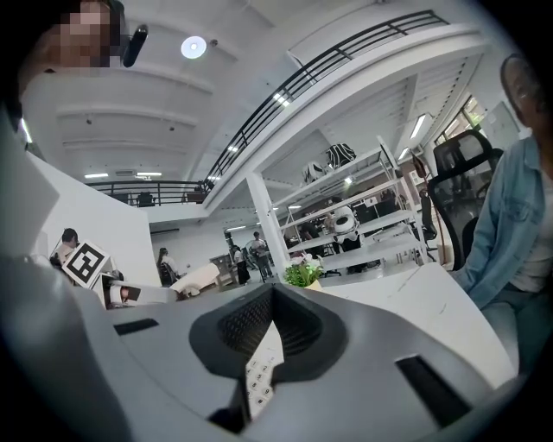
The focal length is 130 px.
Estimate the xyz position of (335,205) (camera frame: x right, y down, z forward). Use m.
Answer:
(0.772, -0.173, 1.588)

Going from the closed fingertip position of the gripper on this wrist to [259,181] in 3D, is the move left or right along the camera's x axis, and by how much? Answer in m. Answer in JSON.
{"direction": "left", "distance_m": 0.305}

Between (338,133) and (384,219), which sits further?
(338,133)

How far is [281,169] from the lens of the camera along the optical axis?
3.14 meters

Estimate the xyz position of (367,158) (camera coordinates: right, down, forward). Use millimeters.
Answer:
(1127, -750, 1318)

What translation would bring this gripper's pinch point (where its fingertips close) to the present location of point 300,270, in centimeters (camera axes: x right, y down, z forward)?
(9.2, 12.8, 32.9)

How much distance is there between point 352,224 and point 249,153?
208.0 centimetres

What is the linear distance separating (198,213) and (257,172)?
2.48 m

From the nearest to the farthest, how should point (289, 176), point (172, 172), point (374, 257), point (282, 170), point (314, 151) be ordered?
point (374, 257) < point (314, 151) < point (282, 170) < point (289, 176) < point (172, 172)

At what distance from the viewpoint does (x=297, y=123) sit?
5.366 ft

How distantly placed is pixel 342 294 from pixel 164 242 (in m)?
5.11

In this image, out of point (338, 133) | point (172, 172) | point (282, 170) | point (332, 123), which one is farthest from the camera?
point (172, 172)

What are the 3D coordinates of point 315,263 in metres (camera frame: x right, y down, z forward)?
(0.135, 0.151, 0.417)

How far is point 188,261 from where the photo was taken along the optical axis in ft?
12.71

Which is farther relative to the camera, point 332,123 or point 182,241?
point 182,241

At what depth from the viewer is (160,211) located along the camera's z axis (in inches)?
113.98

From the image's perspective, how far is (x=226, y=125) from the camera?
4.59 meters

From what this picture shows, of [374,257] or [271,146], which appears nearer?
[374,257]

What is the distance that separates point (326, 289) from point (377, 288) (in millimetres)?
202

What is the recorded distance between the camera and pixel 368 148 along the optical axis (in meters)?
2.83

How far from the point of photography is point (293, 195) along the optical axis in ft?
6.54

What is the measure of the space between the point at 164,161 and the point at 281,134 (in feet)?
21.04

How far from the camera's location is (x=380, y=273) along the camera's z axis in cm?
178.9

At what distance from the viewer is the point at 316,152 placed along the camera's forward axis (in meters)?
2.75

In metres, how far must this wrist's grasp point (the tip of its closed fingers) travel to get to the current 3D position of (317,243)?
1.92

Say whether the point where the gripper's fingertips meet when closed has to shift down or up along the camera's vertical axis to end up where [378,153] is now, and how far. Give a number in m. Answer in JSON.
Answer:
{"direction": "up", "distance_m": 0.863}

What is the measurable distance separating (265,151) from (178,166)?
620.0cm
